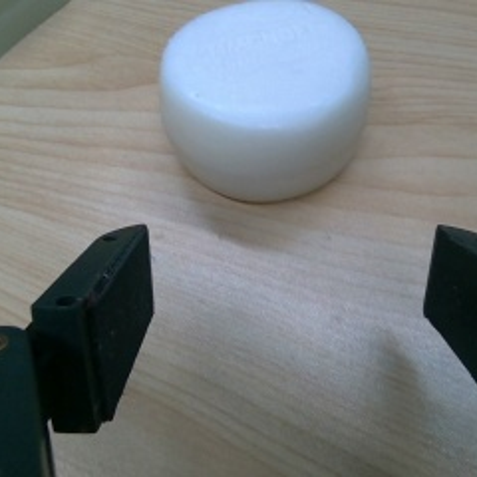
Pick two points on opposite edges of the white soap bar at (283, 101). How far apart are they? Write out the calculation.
Real size ≈ 5.9 cm
Opposite edges: (161, 101), (366, 101)
Apparent size = 366 − 161 = 205 px
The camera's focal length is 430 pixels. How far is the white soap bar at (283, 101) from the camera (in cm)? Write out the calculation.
Depth = focal length × real size / apparent size = 430 × 5.9 / 205 = 12.4 cm
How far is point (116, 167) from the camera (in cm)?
15.5
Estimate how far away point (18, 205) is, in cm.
14.8
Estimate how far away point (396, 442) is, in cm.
10.5
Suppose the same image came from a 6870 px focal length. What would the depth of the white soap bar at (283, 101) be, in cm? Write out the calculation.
Depth = focal length × real size / apparent size = 6870 × 5.9 / 205 = 197.7 cm
